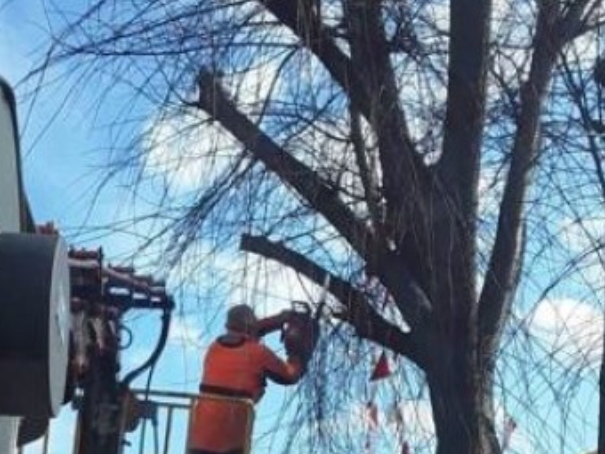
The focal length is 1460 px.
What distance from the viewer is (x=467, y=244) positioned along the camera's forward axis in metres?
5.03

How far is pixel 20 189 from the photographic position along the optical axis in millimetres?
3079

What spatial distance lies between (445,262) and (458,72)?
693 millimetres

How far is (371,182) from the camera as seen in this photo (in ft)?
16.5

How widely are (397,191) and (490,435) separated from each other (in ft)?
2.91

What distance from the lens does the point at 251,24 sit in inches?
196

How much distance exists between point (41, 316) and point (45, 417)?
29cm

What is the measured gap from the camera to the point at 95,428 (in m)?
4.15

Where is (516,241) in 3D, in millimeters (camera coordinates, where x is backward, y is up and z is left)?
(-5063, -49, -742)

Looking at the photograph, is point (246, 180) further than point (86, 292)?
Yes

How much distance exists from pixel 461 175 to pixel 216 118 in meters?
0.88

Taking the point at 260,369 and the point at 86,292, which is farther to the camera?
the point at 260,369

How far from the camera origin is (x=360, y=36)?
197 inches

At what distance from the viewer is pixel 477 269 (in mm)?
5100

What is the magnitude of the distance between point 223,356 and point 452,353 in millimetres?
1828

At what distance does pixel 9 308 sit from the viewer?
2.62 meters

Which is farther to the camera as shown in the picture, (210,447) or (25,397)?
(210,447)

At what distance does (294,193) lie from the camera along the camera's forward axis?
5221 mm

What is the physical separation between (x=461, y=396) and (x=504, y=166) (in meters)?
0.85

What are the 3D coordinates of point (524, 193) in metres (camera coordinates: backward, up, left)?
(-5.02, 0.12, -0.76)

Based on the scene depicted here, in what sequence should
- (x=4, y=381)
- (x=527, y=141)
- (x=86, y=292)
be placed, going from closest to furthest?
(x=4, y=381) < (x=86, y=292) < (x=527, y=141)

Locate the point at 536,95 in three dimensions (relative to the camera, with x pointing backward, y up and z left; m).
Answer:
(-5.05, 0.46, -0.81)

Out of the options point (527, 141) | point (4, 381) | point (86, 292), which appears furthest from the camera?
point (527, 141)
